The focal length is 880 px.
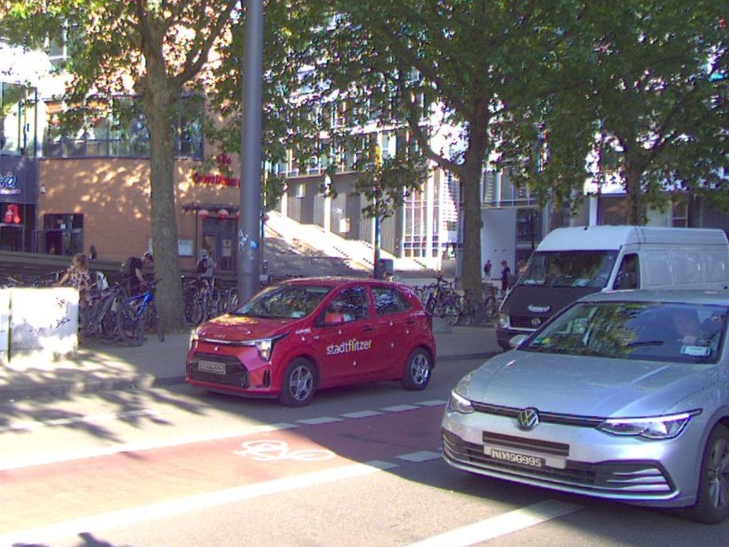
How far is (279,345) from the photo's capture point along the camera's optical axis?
1010 centimetres

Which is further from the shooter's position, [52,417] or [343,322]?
[343,322]

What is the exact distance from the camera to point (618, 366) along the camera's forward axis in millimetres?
6438

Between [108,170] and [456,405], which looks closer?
[456,405]

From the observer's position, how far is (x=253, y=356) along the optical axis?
10.1 metres

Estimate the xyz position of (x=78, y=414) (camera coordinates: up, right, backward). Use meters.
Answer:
(-1.41, -2.92, -8.66)

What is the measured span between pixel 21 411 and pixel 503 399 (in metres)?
5.11

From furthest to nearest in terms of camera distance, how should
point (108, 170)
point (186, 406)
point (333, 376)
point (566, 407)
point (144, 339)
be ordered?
point (108, 170)
point (144, 339)
point (333, 376)
point (186, 406)
point (566, 407)

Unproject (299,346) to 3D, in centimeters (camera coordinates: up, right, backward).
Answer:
(-82, -76, -1026)

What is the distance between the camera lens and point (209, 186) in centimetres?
4497

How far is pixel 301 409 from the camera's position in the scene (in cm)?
982

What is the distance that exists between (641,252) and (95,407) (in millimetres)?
11151

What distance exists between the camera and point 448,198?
246 feet

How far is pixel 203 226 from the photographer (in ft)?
147

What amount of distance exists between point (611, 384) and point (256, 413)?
174 inches

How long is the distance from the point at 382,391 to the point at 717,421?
19.6 feet

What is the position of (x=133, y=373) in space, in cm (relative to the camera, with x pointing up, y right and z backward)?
(-130, -308, -1147)

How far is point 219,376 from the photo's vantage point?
34.1 feet

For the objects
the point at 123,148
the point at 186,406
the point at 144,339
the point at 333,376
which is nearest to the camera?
the point at 186,406

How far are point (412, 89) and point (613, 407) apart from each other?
20.8 meters

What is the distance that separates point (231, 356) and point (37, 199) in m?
37.5

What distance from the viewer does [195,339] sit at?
10.9 metres

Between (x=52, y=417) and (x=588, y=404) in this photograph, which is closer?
(x=588, y=404)
